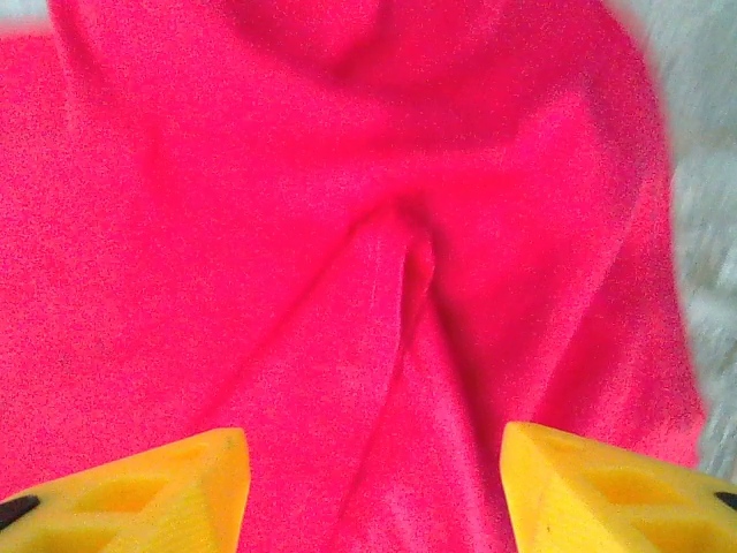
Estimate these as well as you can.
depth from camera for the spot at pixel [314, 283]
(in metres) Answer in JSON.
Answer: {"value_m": 0.178}
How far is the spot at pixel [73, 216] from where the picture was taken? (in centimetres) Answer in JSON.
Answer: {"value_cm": 19.9}
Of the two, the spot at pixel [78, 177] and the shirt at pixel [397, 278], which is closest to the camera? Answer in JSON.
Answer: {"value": "shirt at pixel [397, 278]"}
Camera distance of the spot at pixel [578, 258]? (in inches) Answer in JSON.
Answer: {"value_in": 6.2}
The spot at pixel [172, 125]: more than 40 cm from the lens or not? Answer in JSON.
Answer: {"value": false}
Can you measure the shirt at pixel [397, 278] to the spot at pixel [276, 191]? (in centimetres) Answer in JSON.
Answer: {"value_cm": 5.7}
